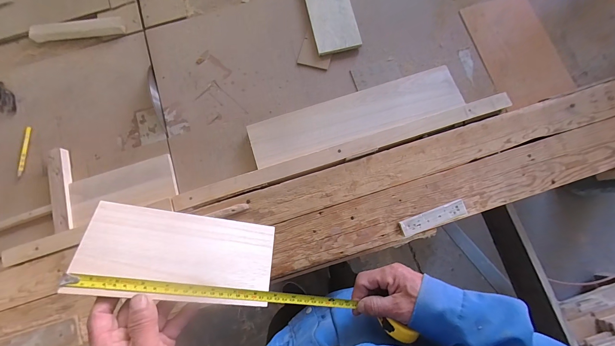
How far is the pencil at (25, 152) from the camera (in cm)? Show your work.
Opposite edges: (28, 126), (19, 177)
Physical span across the line of sight ≈ 11.4 cm
Span in the image = √((28 − 19)² + (177 − 126)²) = 52 px
Focal length ≈ 270 px
Distance = focal length × physical span / span in the image = 270 × 11.4 / 52 = 59.2 cm
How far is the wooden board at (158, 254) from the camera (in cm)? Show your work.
Opposite edges: (80, 242), (270, 272)
Physical span across the line of sight ≈ 23.4 cm
Span in the image = √((270 − 80)² + (272 − 242)²) = 192 px
Distance = focal length × physical span / span in the image = 270 × 23.4 / 192 = 32.9 cm
